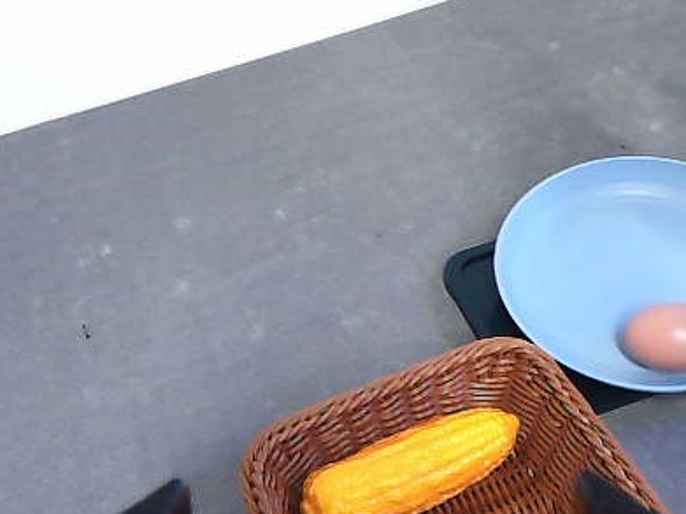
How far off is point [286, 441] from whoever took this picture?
roughly 0.463 m
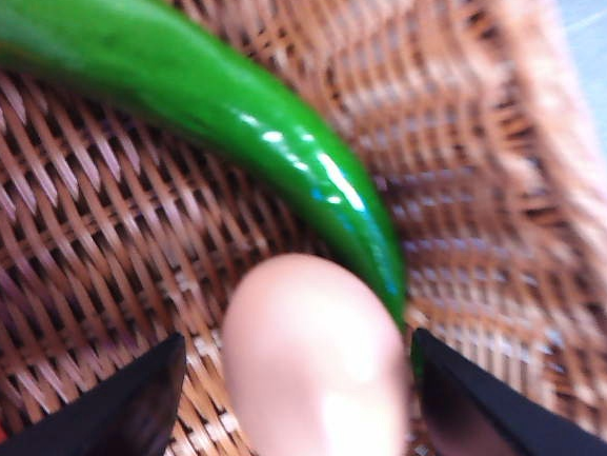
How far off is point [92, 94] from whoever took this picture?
roughly 0.100 m
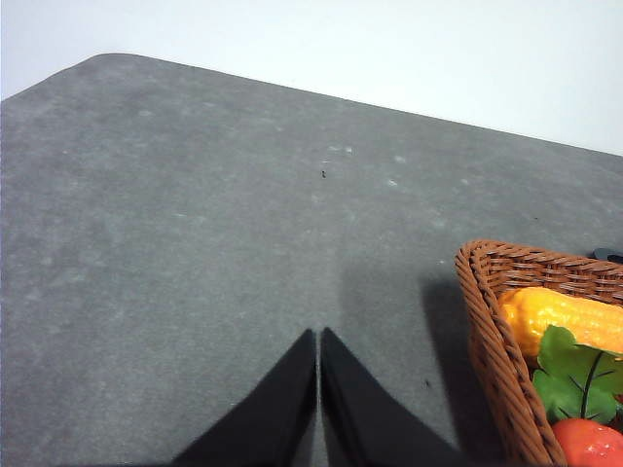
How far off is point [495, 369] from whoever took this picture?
roughly 0.210 m
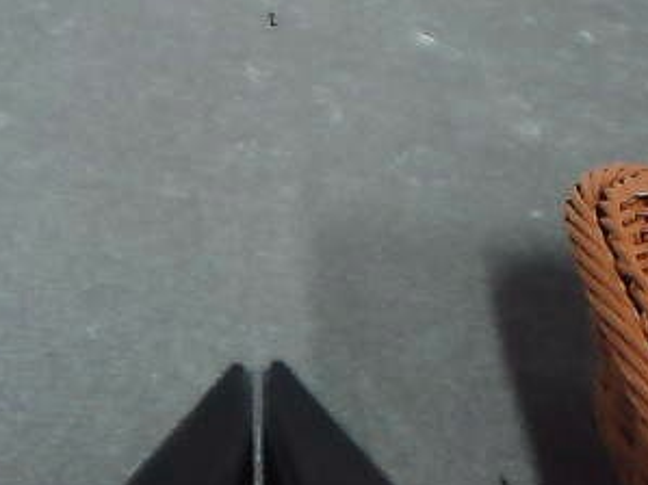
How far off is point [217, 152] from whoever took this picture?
roughly 0.378 m
